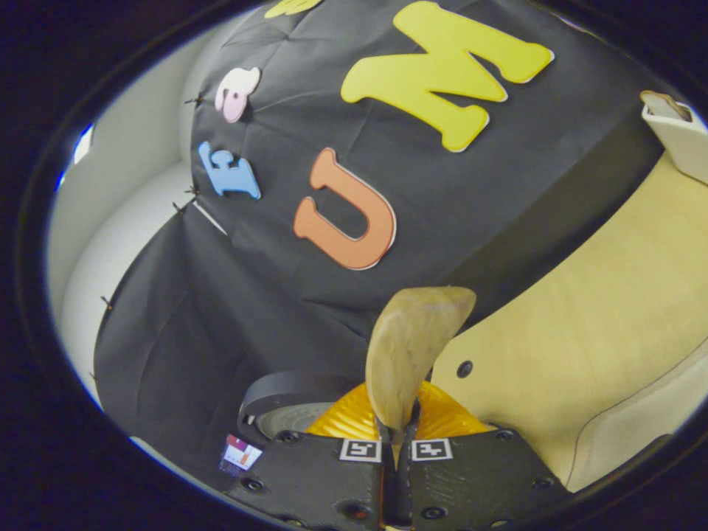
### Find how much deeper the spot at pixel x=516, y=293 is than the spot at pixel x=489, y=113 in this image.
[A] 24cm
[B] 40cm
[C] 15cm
A

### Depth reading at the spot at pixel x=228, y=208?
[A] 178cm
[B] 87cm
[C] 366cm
B

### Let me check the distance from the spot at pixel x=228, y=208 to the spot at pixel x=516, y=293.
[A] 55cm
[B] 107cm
B

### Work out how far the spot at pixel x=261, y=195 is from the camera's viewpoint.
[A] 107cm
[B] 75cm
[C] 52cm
B

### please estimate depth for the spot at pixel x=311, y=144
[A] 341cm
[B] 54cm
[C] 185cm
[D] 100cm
B

